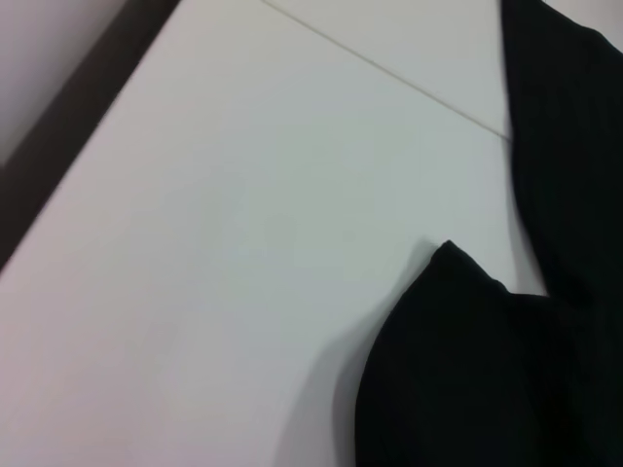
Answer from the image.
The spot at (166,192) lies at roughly 26.5 cm from the camera.
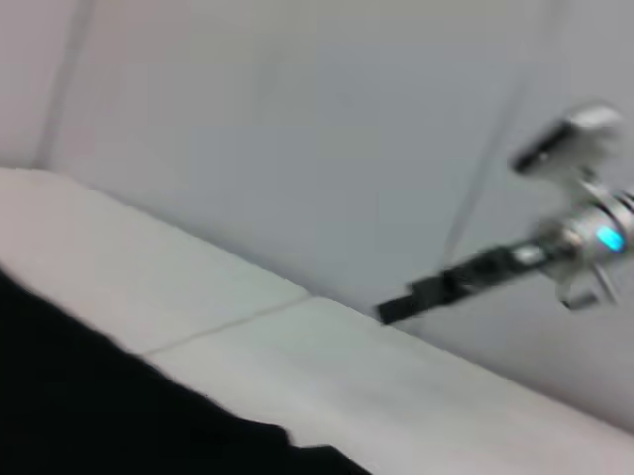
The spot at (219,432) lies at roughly 48.0 cm from the camera.
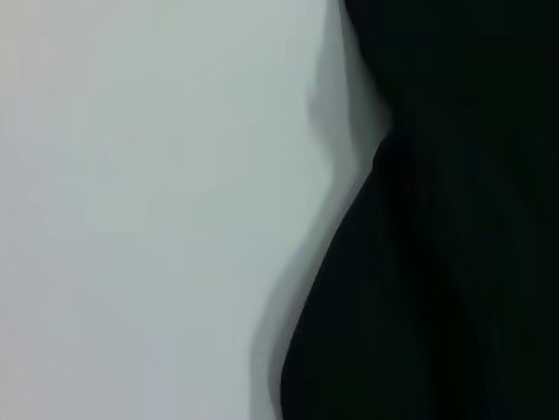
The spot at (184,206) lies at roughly 25.6 cm from the camera.
